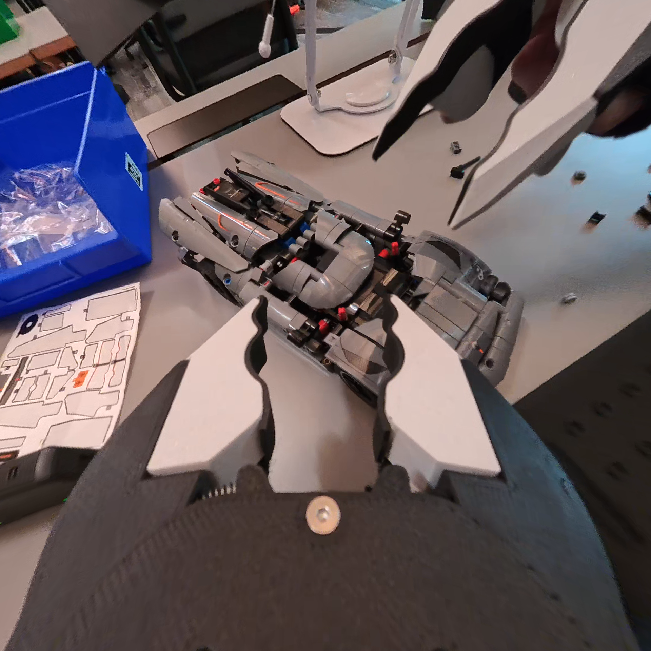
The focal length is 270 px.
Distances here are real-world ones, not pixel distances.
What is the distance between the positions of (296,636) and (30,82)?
598mm

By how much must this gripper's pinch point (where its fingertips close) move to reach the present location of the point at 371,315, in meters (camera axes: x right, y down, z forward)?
(0.030, 0.009, 0.029)

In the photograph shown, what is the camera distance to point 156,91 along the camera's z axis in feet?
7.767

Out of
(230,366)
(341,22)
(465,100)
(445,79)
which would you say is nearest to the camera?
(230,366)

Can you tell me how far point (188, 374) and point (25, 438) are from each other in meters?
0.261

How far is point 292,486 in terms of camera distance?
183 millimetres

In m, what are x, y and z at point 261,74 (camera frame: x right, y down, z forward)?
(-0.117, -0.459, 0.499)

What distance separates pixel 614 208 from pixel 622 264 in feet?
0.215

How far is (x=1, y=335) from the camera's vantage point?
289 millimetres

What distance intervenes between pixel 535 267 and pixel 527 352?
8.1 centimetres

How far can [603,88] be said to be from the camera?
10.2 centimetres

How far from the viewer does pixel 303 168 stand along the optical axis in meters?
0.346

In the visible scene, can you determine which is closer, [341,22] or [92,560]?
[92,560]

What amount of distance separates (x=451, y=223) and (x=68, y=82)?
0.524 m

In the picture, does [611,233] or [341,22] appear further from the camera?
[341,22]

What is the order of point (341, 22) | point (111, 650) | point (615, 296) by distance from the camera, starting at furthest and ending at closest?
1. point (341, 22)
2. point (615, 296)
3. point (111, 650)

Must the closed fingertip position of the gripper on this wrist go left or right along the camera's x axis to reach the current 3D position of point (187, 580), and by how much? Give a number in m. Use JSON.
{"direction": "left", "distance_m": 0.021}

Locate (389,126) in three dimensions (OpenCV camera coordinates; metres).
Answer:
(0.038, -0.119, 0.163)

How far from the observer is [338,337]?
17.4cm

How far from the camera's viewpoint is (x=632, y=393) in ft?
0.528

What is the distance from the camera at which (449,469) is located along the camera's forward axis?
2.38 inches

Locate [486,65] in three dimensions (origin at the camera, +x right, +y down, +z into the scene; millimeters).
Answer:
(92, -148, 156)

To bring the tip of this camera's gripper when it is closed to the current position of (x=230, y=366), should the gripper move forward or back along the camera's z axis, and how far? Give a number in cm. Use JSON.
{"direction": "back", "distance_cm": 6.4}

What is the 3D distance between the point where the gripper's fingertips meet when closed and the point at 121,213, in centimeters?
25.3

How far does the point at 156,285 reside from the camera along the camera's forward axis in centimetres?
28.9

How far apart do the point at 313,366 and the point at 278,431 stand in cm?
5.5

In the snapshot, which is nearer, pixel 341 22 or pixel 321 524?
pixel 321 524
